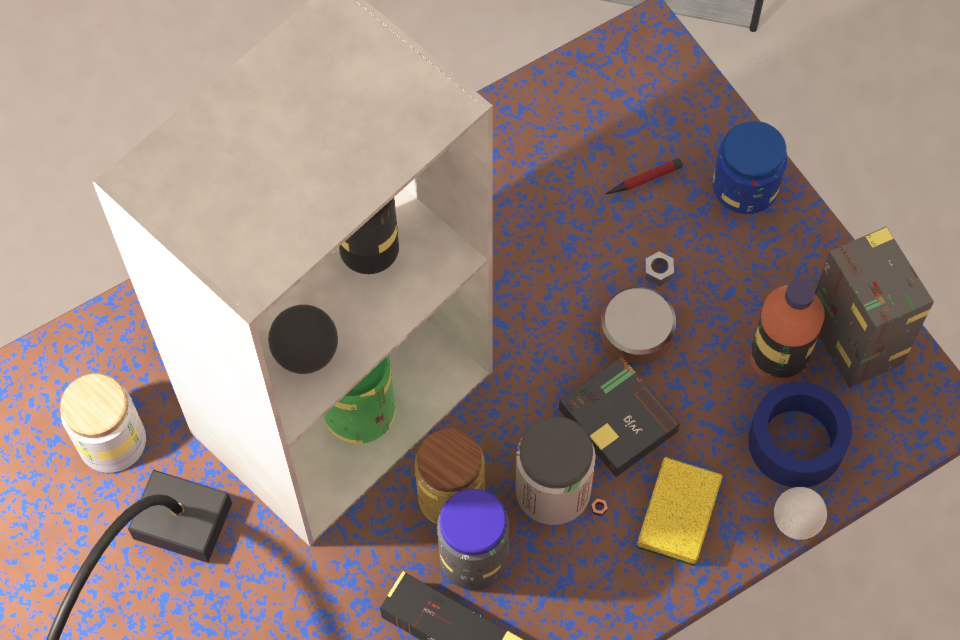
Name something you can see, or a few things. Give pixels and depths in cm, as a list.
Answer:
- sponge [679,511]: 206.7 cm

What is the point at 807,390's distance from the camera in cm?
210.0

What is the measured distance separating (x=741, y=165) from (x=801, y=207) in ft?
0.411

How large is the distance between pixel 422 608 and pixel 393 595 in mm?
34

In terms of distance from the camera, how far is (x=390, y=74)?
5.423 feet

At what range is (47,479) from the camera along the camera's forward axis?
2.113 metres

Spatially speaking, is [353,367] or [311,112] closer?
[311,112]

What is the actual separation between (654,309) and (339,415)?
38.3cm

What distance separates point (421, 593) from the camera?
201.5cm

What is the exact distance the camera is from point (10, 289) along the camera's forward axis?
3162 mm

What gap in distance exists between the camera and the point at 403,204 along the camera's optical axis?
75.74 inches

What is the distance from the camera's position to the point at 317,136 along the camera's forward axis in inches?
64.06

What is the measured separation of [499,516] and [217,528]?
32.5 centimetres

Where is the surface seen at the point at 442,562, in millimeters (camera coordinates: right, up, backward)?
(-40, -259, -2030)

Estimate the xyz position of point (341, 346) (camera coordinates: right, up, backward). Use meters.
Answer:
(-0.135, -0.026, -1.858)

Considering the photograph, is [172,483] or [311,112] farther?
[172,483]

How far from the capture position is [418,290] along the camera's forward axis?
1.883 metres

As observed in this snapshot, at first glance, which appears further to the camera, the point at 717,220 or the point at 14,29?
the point at 14,29
